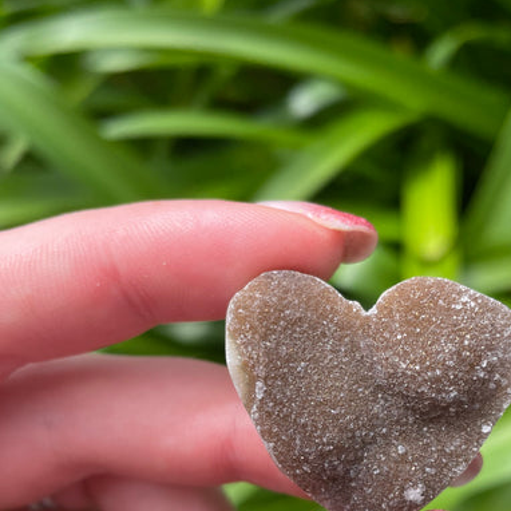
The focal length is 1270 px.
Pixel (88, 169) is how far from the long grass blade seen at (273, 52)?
Roughly 8.0 cm

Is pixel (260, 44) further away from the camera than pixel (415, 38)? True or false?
False

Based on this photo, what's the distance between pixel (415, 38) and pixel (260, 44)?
Roughly 15.5 cm

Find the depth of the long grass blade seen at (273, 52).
Roughly 46.8 cm

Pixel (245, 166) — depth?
Roughly 53.1 cm

